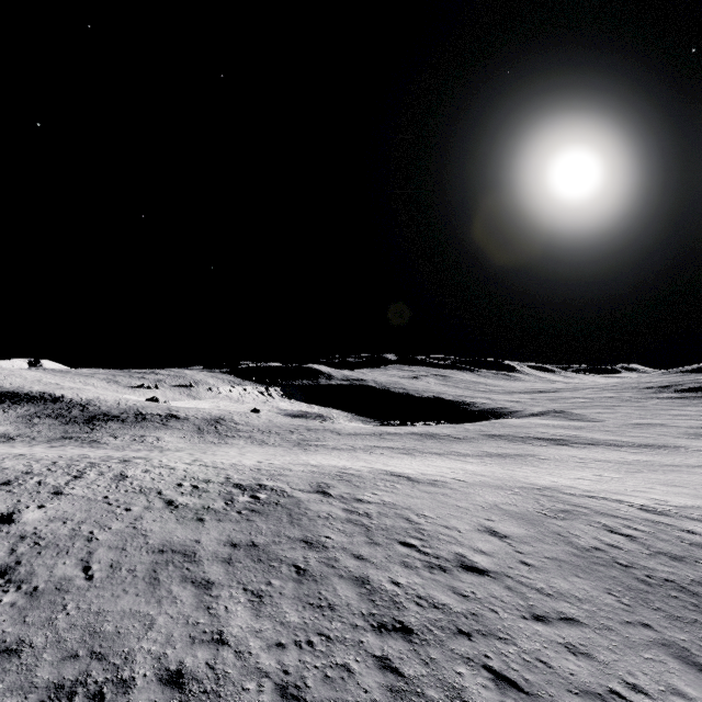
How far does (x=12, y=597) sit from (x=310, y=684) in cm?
813

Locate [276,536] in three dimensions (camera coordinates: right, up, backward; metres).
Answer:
(-2.62, -6.58, -12.42)

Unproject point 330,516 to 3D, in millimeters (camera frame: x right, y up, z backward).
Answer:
(-837, -6809, -14477)

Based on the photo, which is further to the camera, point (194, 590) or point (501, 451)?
point (501, 451)

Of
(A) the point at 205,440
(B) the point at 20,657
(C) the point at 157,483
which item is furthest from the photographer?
(A) the point at 205,440

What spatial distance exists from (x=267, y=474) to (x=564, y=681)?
17.3m

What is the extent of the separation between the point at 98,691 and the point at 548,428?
68.2 metres

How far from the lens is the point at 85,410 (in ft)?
230

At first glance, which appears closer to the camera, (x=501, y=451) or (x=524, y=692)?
(x=524, y=692)

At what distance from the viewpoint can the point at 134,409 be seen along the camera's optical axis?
7281 centimetres

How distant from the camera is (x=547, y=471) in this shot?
92.1ft

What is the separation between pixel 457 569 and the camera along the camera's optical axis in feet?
34.8

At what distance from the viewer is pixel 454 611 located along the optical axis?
874 cm

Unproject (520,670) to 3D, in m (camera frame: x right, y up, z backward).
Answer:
(3.39, -6.39, -7.02)

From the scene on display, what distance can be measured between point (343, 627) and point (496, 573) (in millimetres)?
5085

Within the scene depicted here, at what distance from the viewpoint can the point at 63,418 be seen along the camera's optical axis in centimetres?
6394

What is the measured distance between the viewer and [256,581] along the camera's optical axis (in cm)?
980

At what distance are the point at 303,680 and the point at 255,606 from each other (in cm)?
257

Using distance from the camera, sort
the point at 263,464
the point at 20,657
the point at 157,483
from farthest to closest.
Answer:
the point at 263,464, the point at 157,483, the point at 20,657

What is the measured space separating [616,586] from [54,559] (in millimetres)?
16453

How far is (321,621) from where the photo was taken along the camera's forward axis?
832cm

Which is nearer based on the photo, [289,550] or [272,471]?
[289,550]

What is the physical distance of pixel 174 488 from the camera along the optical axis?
57.1ft
